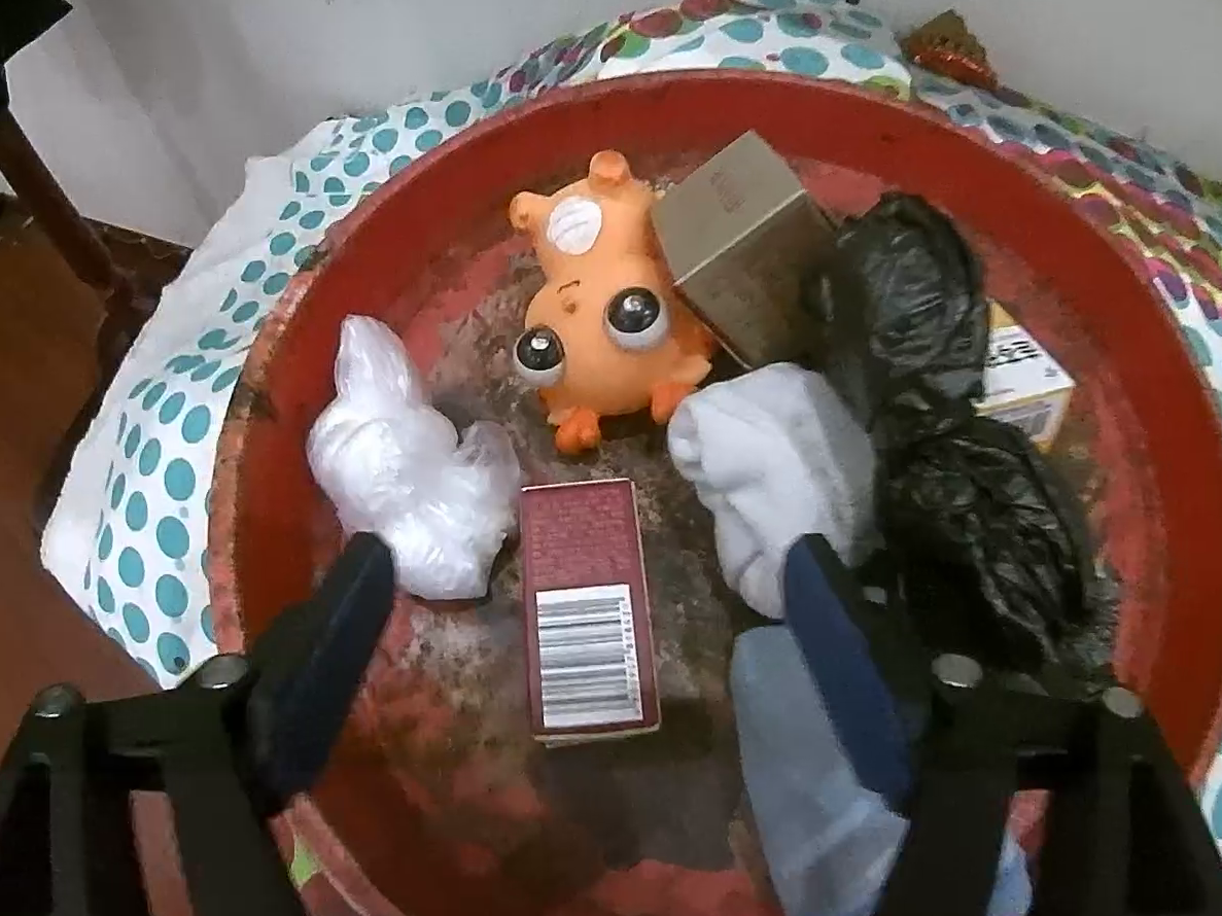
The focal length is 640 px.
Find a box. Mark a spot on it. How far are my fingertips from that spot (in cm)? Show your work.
Where the fingertips would meet: at (586, 541), depth ≈ 13.1 cm
Box: at (587, 608), depth ≈ 13.7 cm
Ahead = object depth - fingertip depth = 13.7 - 13.1 = 0.6 cm
Right of the fingertips ≈ 0.0 cm
Down from the fingertips ≈ 1.8 cm
Total distance = √(ahead² + right² + down²) = √(0.6² + 0.0² + 1.8²) = 1.9 cm
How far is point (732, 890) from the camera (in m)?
0.118
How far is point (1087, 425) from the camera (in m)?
0.183
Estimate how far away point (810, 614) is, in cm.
9.4
